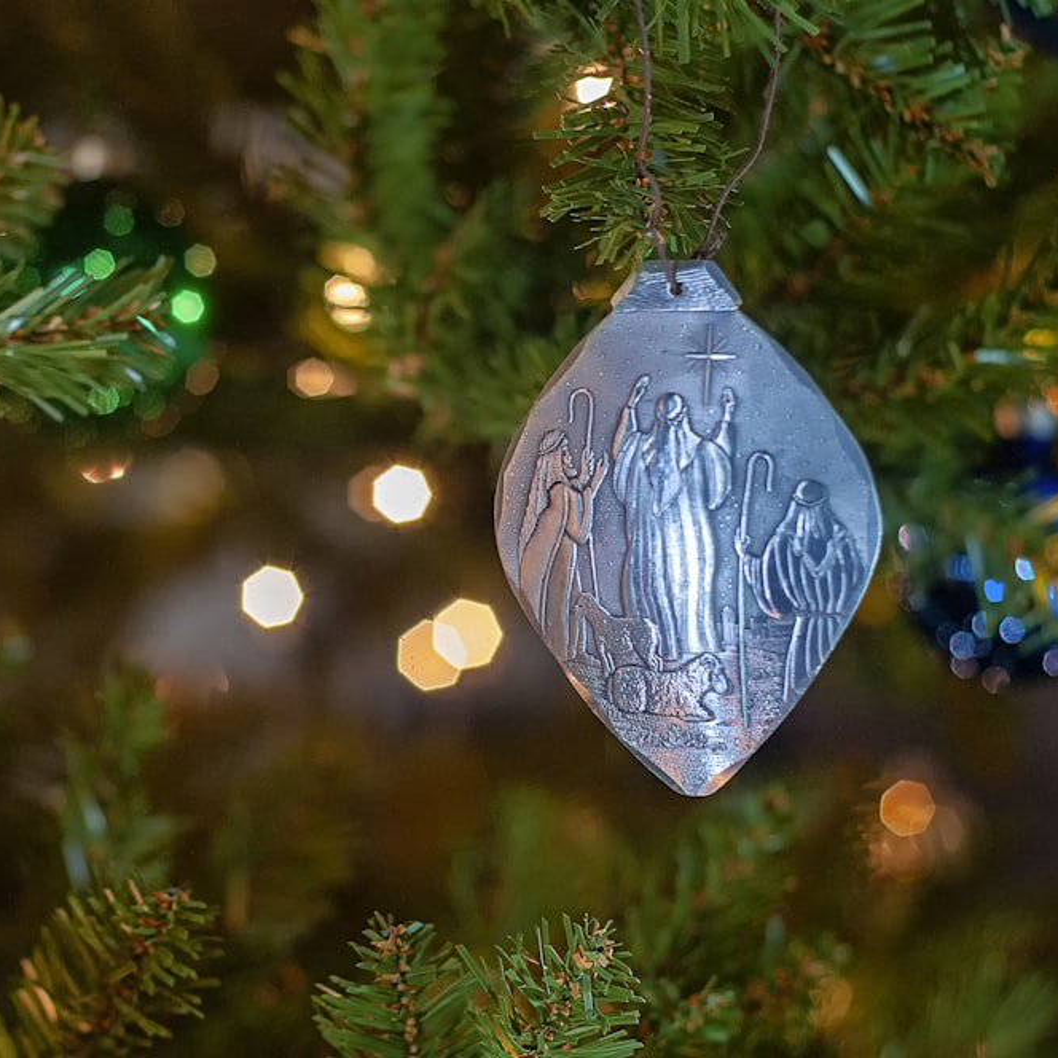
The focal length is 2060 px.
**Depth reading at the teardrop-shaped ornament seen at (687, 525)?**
~0.311 m.

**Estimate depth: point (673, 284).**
~0.318 m.

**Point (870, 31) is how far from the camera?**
~0.335 m.

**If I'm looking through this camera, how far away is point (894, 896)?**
~0.437 m.

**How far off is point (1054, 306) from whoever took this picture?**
~0.346 m.

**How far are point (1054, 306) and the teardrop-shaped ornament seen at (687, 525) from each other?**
~0.085 m.

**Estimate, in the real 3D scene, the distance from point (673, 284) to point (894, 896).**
~0.180 m.

